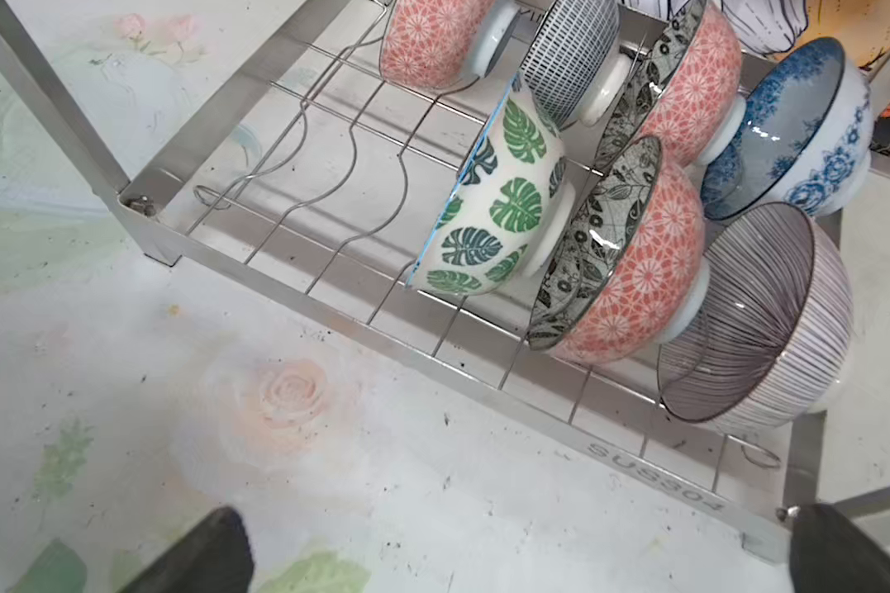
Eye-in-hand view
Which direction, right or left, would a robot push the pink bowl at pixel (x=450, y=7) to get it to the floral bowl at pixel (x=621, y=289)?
right

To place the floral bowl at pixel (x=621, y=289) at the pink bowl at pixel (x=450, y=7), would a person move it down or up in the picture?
up

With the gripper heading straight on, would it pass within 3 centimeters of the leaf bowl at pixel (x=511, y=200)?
yes

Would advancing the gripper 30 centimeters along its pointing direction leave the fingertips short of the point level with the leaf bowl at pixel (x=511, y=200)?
no

